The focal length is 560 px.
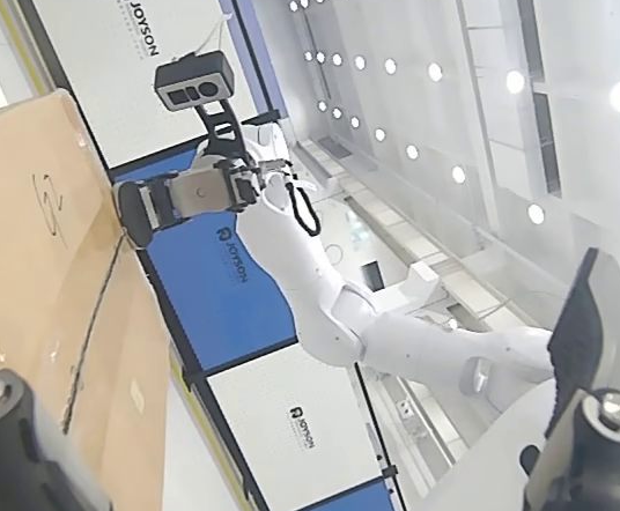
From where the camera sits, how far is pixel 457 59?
610.4 cm

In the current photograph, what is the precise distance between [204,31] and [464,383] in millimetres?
2630

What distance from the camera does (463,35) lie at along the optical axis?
19.469 ft

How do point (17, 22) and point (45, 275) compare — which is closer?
point (45, 275)

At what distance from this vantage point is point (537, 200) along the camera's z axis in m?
5.927

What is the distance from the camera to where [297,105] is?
7239mm

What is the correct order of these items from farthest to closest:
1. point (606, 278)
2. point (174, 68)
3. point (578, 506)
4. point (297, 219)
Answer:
point (297, 219)
point (174, 68)
point (606, 278)
point (578, 506)

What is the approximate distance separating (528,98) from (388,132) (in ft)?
8.047

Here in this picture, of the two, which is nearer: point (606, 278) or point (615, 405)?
point (615, 405)

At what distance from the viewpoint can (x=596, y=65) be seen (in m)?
4.781

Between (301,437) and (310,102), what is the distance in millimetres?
4766

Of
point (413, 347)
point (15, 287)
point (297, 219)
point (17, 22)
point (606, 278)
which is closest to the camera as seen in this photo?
point (606, 278)

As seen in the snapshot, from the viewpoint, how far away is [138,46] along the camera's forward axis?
281.8 centimetres

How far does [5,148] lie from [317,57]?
7.346m

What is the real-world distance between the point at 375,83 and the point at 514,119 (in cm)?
217.4

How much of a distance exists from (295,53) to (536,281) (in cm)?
412.4

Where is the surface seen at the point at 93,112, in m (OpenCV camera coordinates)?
(-1.150, -0.756, 2.902)

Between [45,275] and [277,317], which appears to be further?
[277,317]

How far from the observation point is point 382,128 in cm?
763.5

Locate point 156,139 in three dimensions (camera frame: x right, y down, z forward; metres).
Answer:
(-0.847, -0.642, 3.043)

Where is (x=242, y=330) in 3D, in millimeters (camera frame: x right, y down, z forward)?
(-432, 474, 3567)

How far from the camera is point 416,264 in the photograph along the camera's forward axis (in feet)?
23.947

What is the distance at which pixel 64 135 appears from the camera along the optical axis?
0.389 metres
